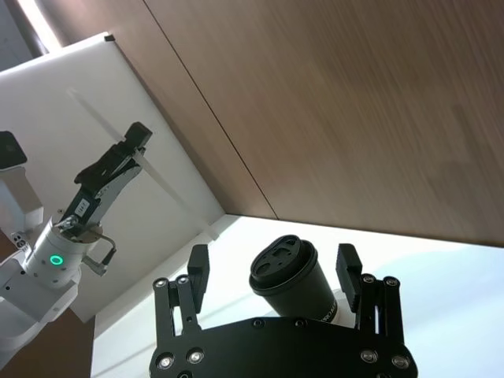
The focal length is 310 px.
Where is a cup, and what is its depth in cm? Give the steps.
Location: (295, 276)
Edge pixels: (261, 296), (323, 272)
Apparent size = sqrt((323 - 261)^2 + (296 - 272)^2) = 66 px
Actual size ≈ 7.8 cm
Depth = focal length * actual size / apparent size = 310 * 7.8 / 66 = 36.6 cm
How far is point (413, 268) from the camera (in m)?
0.388
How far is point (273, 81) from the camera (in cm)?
47.2
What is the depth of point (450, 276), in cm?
34.7
